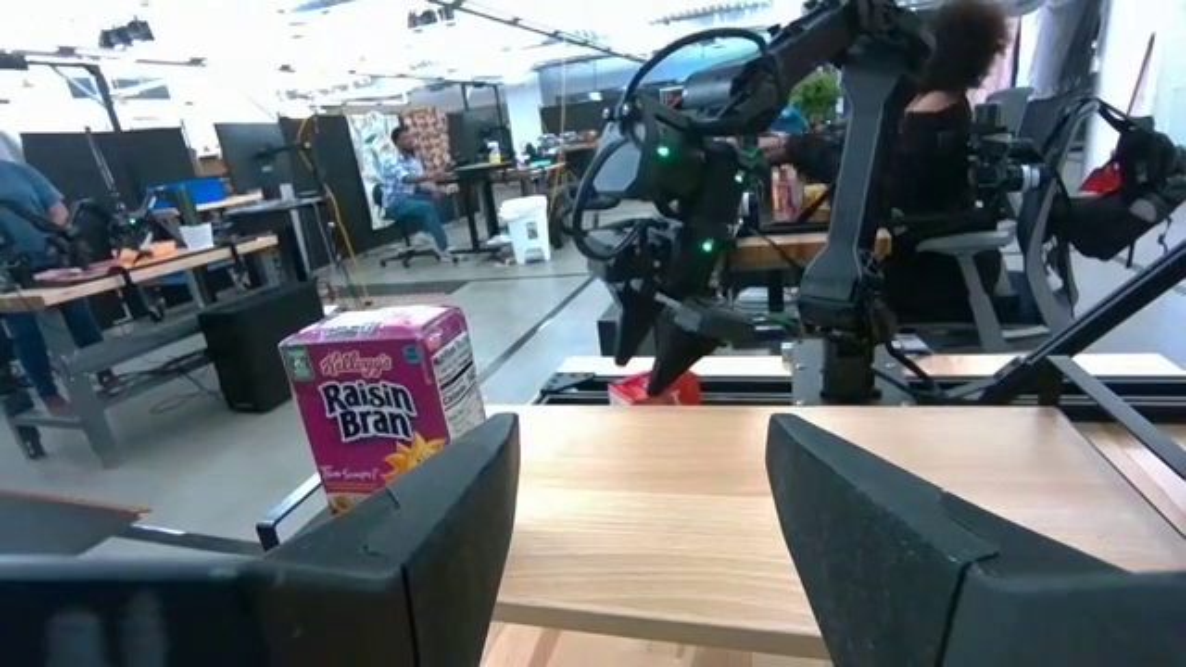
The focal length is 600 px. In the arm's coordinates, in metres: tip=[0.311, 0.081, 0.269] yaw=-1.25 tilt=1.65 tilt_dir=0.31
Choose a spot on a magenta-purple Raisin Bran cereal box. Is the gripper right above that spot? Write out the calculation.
Magenta-purple Raisin Bran cereal box: pixel (380, 362)
Where the gripper would land: below the image
Error right in the image ~ -0.106 m
Error up in the image ~ 0.143 m
Image right, in the arm's axes = (cos(yaw), sin(yaw)) = (cos(-1.25), sin(-1.25)) = (0.315, -0.949)
Image up, in the arm's axes = (-sin(yaw), cos(yaw)) = (0.949, 0.315)
Move = error right * image right + error up * image up = -0.106 * (0.315, -0.949) + 0.143 * (0.949, 0.315) = (0.102, 0.146) m
Target = tip + move = (0.311, 0.081) + (0.102, 0.146) = (0.413, 0.227) m
Length of the move = sqrt(0.102**2 + 0.146**2) = 0.178 m
Lined up (within 0.02 m)? 0.178 >= 0.02, so no
